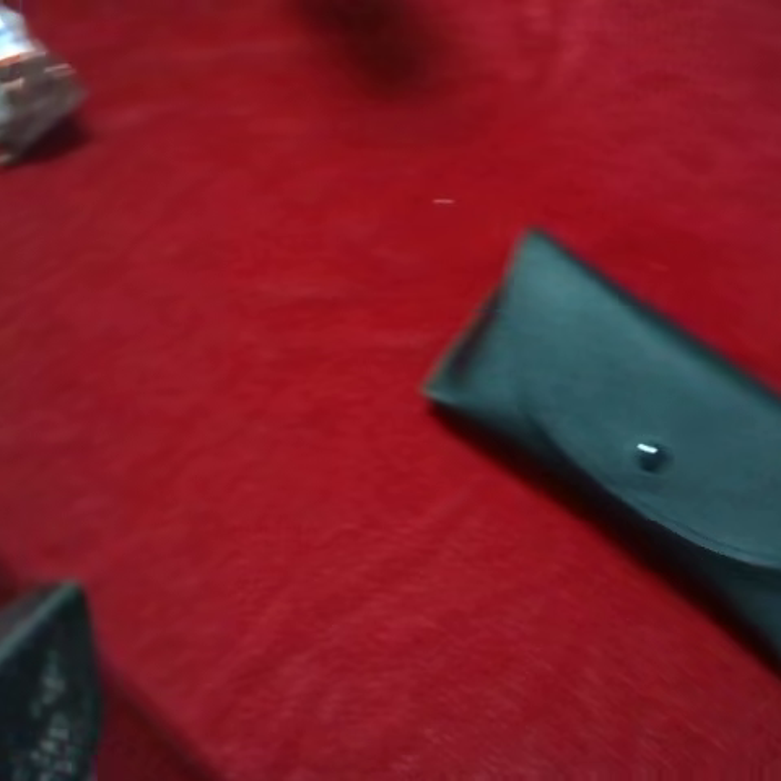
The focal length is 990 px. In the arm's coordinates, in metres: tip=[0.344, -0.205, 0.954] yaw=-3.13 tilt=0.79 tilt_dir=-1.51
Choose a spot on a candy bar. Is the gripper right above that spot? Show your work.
Candy bar: at (5, 65)
Spot straight below the gripper: (461, 738)
Gap right in the image ≈ -0.171 m
Gap up in the image ≈ 0.247 m
Image right, in the arm's axes = (cos(yaw), sin(yaw)) = (cos(-3.13), sin(-3.13)) = (-1.000, -0.012)
Image up, in the arm's axes = (-sin(yaw), cos(yaw)) = (0.012, -1.000)
Move = gap right · image right + gap up · image up = -0.171 · (-1.000, -0.012) + 0.247 · (0.012, -1.000) = (0.174, -0.245) m
Goal = tip + move = (0.344, -0.205) + (0.174, -0.245) = (0.518, -0.450) m
Distance to move = √(0.174² + (-0.245)²) = 0.301 m
Lined up (within 0.02 m)? 0.301 ≥ 0.02, so no
